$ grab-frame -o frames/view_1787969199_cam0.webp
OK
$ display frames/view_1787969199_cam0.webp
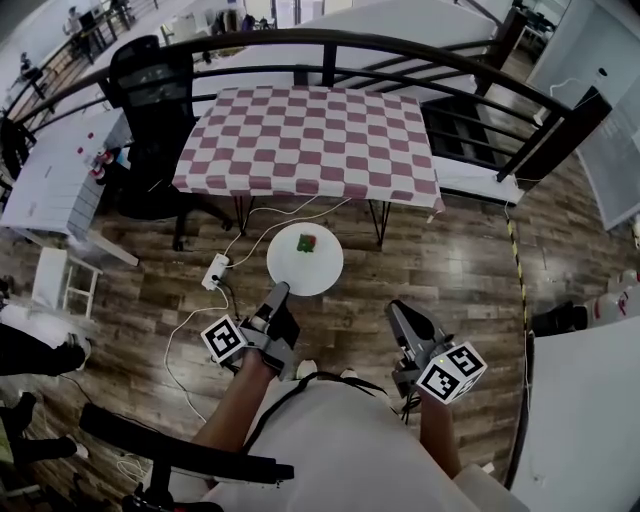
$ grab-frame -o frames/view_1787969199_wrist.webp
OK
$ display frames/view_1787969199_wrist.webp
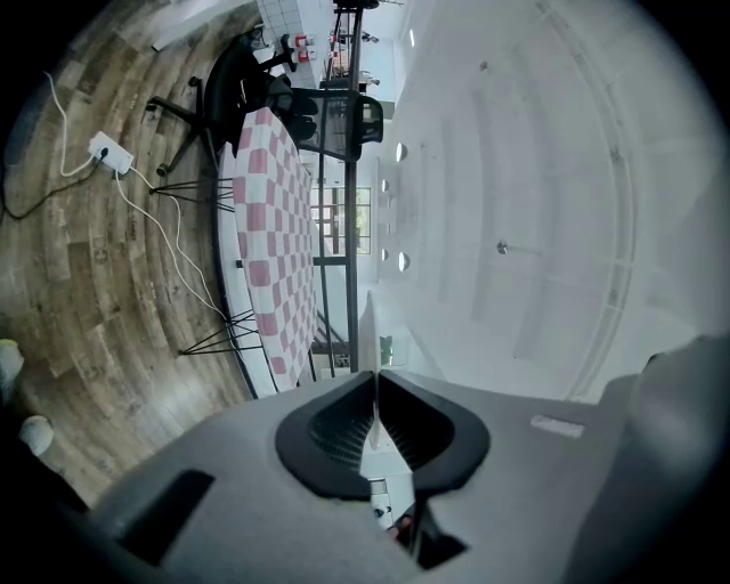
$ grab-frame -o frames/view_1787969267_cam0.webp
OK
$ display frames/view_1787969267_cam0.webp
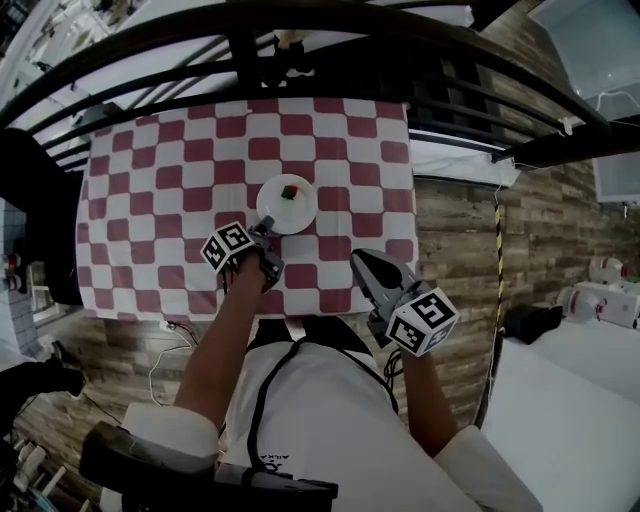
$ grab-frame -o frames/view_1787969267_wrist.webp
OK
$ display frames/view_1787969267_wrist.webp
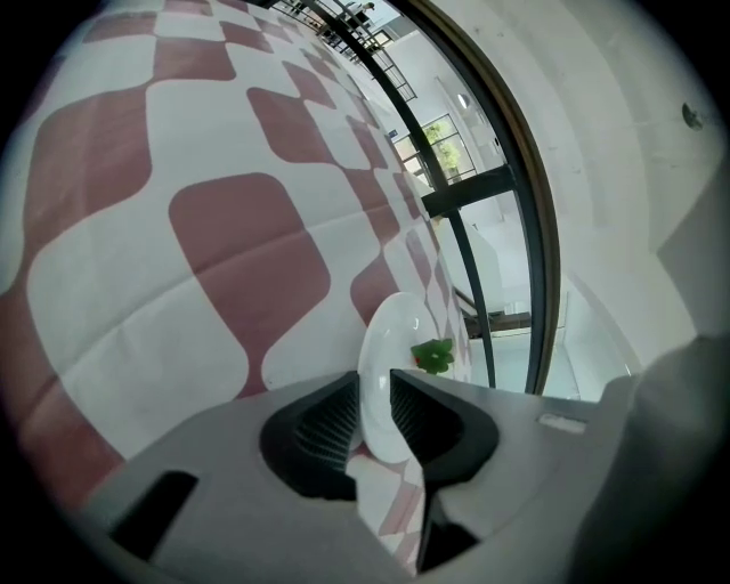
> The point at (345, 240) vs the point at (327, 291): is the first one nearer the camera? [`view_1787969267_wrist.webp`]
No
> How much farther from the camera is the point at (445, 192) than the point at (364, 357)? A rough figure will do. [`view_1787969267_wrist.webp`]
Depth difference is 10 inches.
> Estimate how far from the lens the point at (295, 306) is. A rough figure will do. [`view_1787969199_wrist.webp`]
About 33 inches.
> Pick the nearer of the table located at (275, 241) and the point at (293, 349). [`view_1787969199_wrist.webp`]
That would be the table located at (275, 241).
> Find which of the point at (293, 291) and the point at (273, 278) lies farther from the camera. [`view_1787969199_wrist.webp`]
the point at (293, 291)
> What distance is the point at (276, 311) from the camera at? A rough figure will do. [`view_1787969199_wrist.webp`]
It's about 24 inches away.
